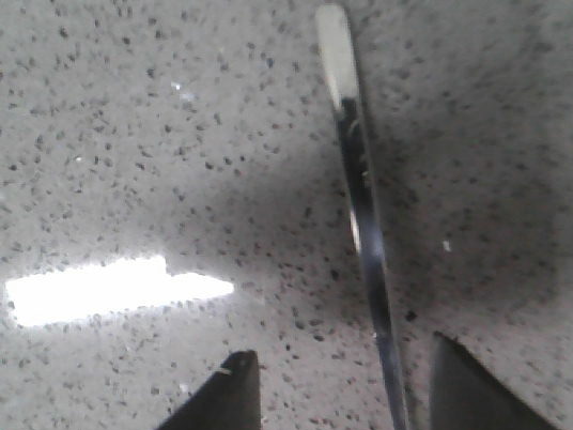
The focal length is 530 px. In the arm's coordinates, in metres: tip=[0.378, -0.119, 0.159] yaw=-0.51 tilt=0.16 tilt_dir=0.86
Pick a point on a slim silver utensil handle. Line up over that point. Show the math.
Slim silver utensil handle: at (338, 37)
Going straight down, the gripper lands at: (345, 316)
Offset right in the picture ≈ 0.000 m
Offset up in the picture ≈ 0.081 m
Picture right, in the arm's axes = (cos(yaw), sin(yaw)) = (cos(-0.51), sin(-0.51)) = (0.873, -0.488)
Picture up, in the arm's axes = (-sin(yaw), cos(yaw)) = (0.488, 0.873)
Move = offset right × picture right + offset up × picture up = 0.000 × (0.873, -0.488) + 0.081 × (0.488, 0.873) = (0.040, 0.071) m
Target = tip + move = (0.378, -0.119) + (0.040, 0.071) = (0.418, -0.048) m
Length of the move = √(0.040² + 0.071²) = 0.081 m
Lined up before moving (within 0.02 m)? 0.081 ≥ 0.02, so no
